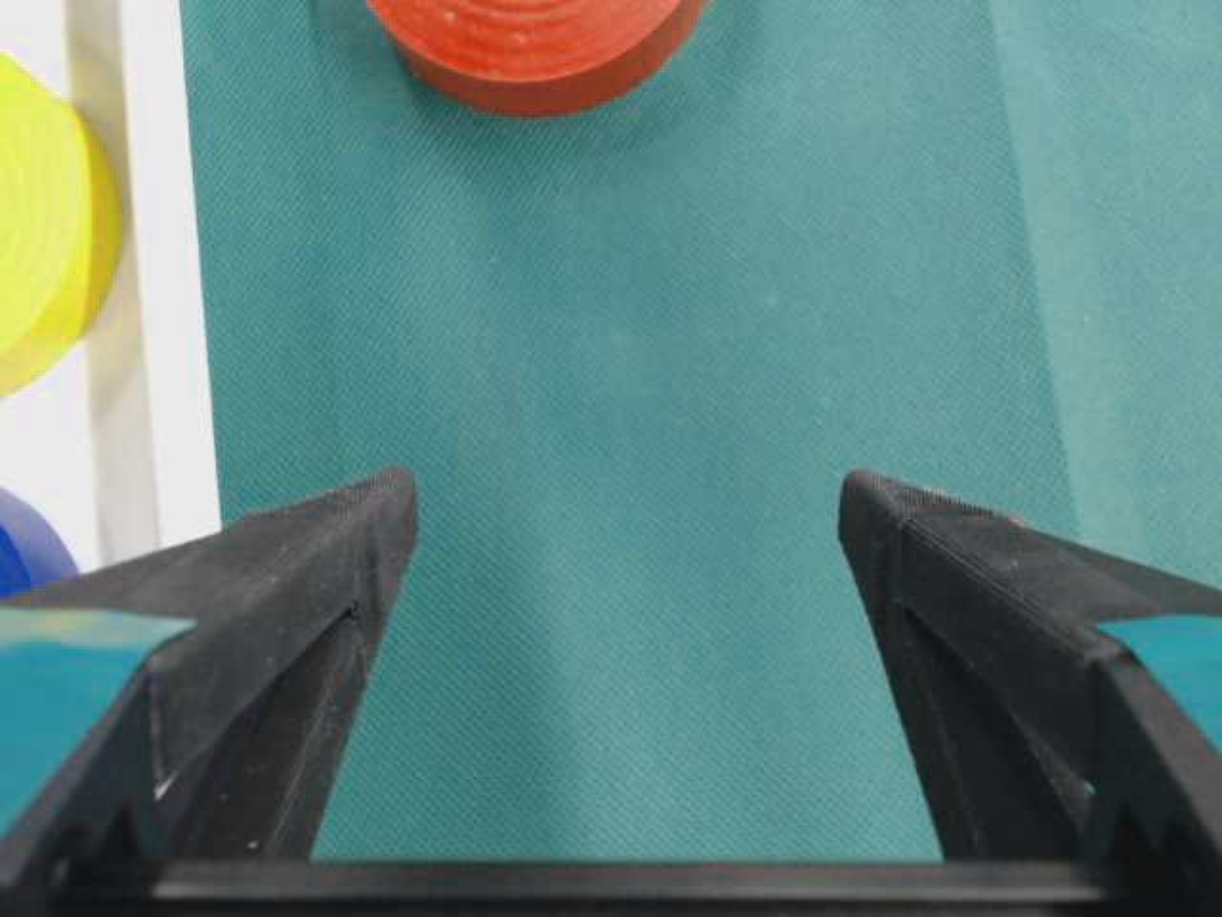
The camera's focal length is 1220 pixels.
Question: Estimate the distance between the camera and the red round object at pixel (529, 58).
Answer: about 23.3 cm

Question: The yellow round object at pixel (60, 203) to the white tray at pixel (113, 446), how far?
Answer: about 4.9 cm

